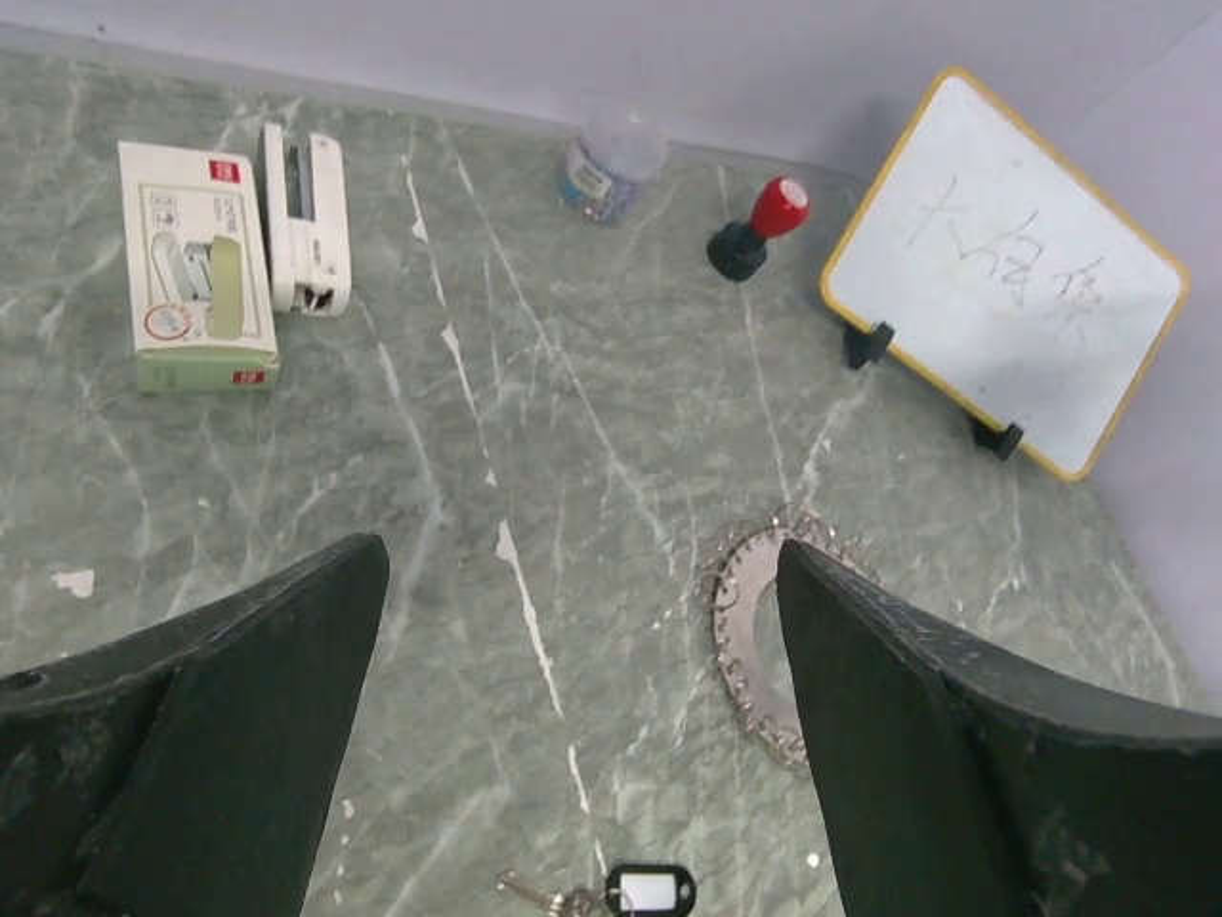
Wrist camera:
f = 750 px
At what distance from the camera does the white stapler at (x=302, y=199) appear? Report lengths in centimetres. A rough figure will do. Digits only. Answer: 37
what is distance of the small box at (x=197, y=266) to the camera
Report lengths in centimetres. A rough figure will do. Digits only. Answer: 32
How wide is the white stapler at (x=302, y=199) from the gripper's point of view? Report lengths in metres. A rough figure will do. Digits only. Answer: 0.04
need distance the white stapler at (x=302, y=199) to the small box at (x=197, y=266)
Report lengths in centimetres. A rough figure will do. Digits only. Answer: 8
